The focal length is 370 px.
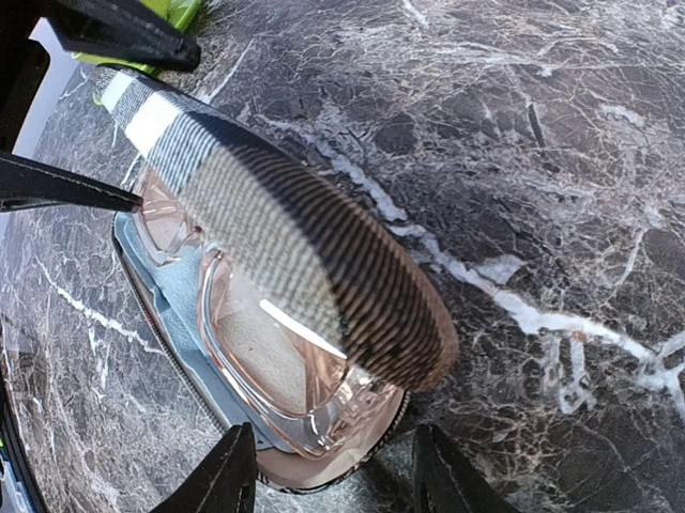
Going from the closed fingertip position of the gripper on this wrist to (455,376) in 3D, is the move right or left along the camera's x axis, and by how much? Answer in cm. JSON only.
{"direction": "right", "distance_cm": 3.5}

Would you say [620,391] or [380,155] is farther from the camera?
[380,155]

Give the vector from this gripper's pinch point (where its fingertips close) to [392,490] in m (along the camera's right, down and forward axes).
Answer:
(0.018, 0.020, 0.003)

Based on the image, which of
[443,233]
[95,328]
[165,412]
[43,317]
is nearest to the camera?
[443,233]

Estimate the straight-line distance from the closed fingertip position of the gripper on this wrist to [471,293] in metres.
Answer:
0.058

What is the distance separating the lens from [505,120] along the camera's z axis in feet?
0.349

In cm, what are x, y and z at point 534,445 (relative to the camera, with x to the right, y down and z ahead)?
(5.5, 5.2, 8.1)

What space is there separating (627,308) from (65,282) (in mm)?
332

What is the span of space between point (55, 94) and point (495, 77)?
66.3 cm

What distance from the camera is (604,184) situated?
87mm

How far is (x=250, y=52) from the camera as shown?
182 millimetres

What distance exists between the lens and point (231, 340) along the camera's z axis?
10.7cm

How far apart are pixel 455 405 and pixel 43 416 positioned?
0.326 meters

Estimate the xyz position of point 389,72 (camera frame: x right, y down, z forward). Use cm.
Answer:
(2.3, -7.4, 13.3)

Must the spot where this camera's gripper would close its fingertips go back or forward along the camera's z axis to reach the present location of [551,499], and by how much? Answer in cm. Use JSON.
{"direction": "back", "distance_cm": 2.0}

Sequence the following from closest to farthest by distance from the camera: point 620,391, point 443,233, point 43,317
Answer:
point 620,391 < point 443,233 < point 43,317

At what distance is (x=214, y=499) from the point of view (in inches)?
2.44

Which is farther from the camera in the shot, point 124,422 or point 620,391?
point 124,422

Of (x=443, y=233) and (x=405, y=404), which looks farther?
(x=443, y=233)

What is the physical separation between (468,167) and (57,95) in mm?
663

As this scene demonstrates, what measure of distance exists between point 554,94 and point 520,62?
1.9 centimetres

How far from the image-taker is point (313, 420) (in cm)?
9.2

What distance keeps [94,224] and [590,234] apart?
28.5cm

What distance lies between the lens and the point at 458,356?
98mm

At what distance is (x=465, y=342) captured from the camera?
98 mm

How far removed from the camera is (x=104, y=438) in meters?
0.172

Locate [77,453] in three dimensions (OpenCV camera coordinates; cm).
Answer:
(-17.7, 13.7, 18.7)
